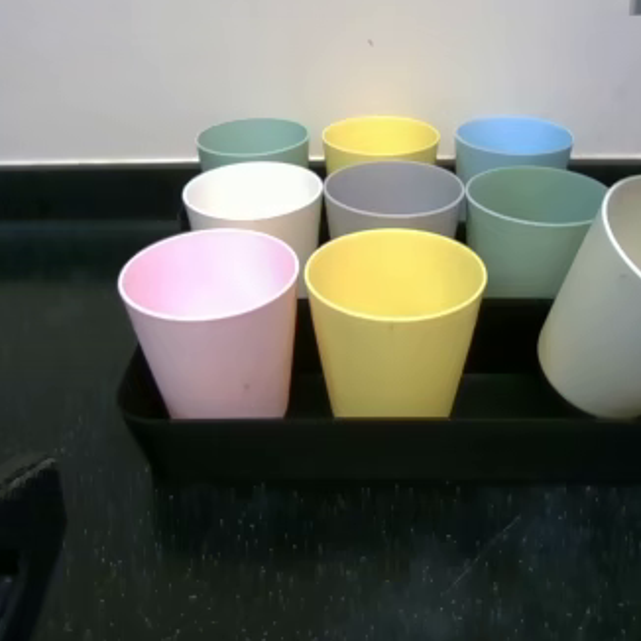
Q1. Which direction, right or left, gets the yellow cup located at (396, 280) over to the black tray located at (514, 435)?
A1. right

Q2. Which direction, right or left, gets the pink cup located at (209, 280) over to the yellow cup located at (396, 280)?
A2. right

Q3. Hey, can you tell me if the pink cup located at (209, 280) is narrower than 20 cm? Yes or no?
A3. yes

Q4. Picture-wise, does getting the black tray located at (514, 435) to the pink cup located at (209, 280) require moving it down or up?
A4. up

